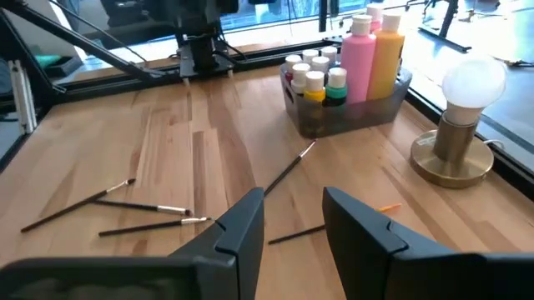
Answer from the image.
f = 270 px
Question: In end-effector terms, how much left/right and up/down until the tool tip points at the pink bottle at (x=359, y=42)?
Answer: Right by 115 mm, up by 64 mm

Question: Teleop check — nudging the hand 100 mm forward, would it still be short of the grey tray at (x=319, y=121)?
Answer: Yes

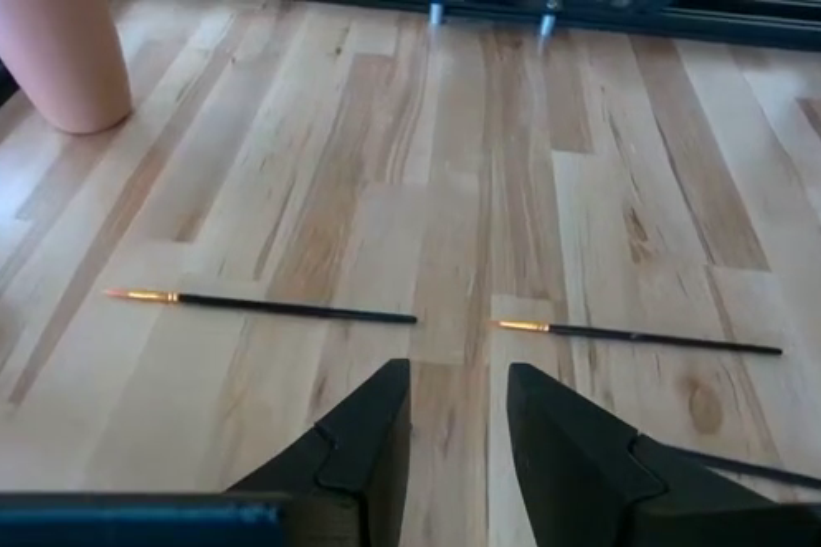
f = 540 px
Question: Teleop check — nudging the hand 400 mm forward, would it still be short of the thin dark-handled paintbrush at (x=131, y=294)?
Answer: No

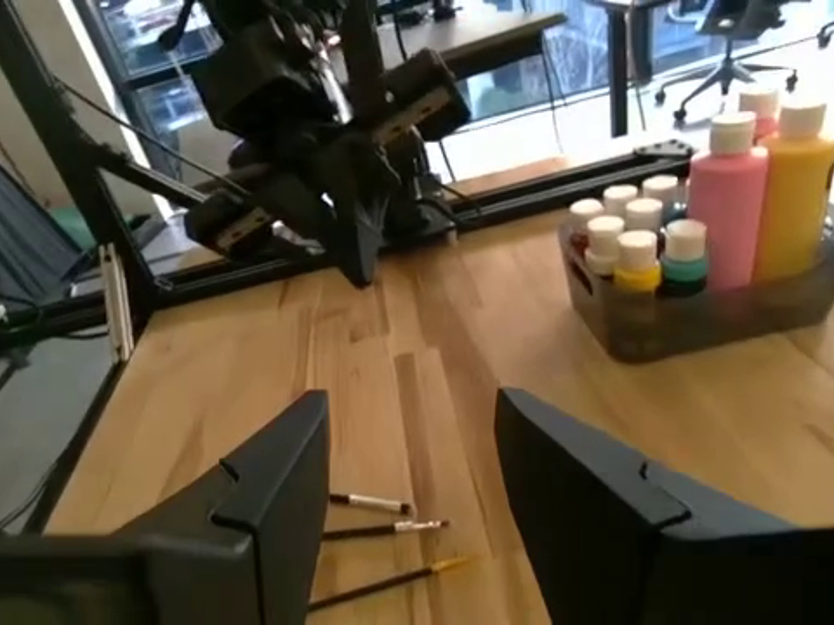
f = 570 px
Question: Teleop check — nudging the hand 400 mm forward, would it still be short of the pink bottle at (x=727, y=167)?
Answer: No

